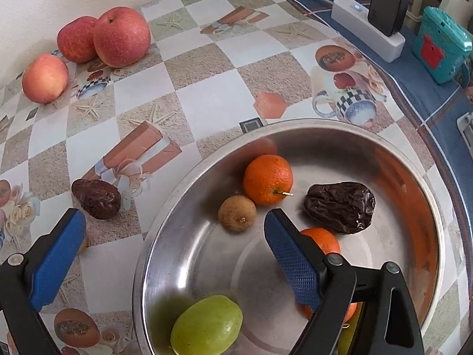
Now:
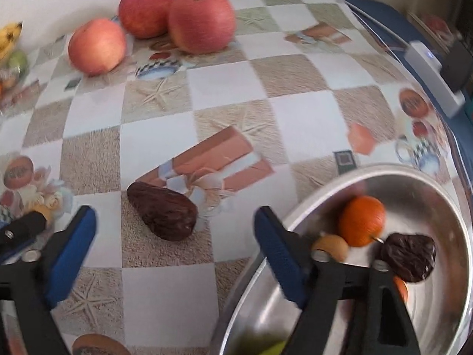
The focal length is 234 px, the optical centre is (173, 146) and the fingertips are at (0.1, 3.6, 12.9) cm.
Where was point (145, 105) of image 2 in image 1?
[82, 120]
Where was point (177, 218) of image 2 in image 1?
[98, 198]
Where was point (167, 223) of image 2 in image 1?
[93, 204]
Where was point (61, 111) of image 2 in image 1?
[25, 137]
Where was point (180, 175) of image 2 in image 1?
[109, 169]
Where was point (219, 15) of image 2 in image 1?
[129, 30]
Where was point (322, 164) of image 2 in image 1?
[228, 135]
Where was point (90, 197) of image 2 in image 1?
[51, 200]
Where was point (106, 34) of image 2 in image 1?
[47, 67]
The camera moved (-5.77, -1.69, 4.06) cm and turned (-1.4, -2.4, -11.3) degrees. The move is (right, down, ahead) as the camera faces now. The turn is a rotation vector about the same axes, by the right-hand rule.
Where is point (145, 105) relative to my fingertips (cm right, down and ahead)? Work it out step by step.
Same point in image 1: (82, 120)
Lens distortion: too large to triangulate
Estimated depth ≈ 21.4 cm
Right of the camera = (x − centre x) × depth ÷ focal length = (145 − 173) × 21.4 ÷ 234 = -2.6 cm
Down from the camera = (y − centre y) × depth ÷ focal length = (105 − 146) × 21.4 ÷ 234 = -3.7 cm
Offset = (right, down, depth) − fingertips = (-2.6, -3.7, 21.4) − (0.1, 3.6, 12.9) = (-2.7, -7.3, 8.5) cm
If I closed now, would that point be between the fingertips? no
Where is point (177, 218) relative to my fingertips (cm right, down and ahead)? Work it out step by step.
Same point in image 1: (98, 198)
Lens distortion: small
Corrected for the turn = (98, 198) rotated by (1.4, 2.4, 11.3) degrees = (101, 177)
Parallax in x = 101 − 177 = -76 px
Pixels from centre = 101 − 173 = -72 px
Depth = (focal length × move right − pixels from centre × move ahead) ÷ parallax = (234 × (-5.77) − (-72) × 4.06) ÷ (-76) = (-1350.18 − (-292.32)) ÷ (-76) = -1057.86 ÷ (-76) = 13.9 cm
Right of the camera = (x − centre x) × depth ÷ focal length = (177 − 173) × 13.9 ÷ 234 = 0.2 cm
Down from the camera = (y − centre y) × depth ÷ focal length = (218 − 146) × 13.9 ÷ 234 = 4.3 cm
Offset = (right, down, depth) − fingertips = (0.2, 4.3, 13.9) − (0.1, 3.6, 12.9) = (0.1, 0.7, 1.0) cm
If I closed now, would that point be between the fingertips? maybe
